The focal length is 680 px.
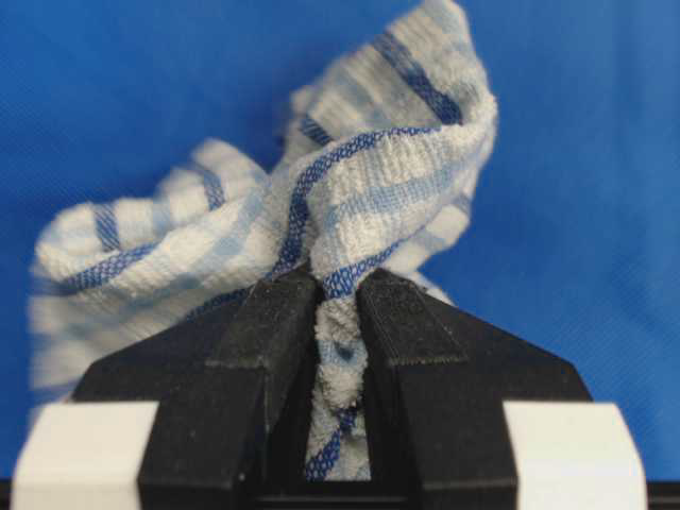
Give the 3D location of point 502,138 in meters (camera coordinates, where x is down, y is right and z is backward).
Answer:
(-0.031, 0.048, -0.189)

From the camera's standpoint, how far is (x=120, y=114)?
19.9cm

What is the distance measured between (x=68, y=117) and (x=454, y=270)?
0.399 feet

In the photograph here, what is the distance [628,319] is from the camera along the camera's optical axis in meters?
0.186

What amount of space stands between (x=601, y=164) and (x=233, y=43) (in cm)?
11.0

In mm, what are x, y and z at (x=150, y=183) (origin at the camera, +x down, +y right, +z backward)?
(-19, -51, -195)

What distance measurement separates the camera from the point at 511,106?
0.620 ft

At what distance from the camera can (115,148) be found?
198 mm

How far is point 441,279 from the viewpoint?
18.8 centimetres

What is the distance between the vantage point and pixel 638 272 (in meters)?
0.187

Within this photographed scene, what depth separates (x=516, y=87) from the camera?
7.44 inches

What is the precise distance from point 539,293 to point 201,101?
110 mm

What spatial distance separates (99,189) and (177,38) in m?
0.050

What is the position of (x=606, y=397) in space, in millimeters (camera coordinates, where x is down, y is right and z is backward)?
(40, 75, -182)

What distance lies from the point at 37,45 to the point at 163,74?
41 millimetres

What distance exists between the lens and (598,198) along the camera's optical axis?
18.8 centimetres

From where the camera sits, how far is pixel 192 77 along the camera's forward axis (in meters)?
0.197

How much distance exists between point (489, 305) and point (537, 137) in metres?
0.049
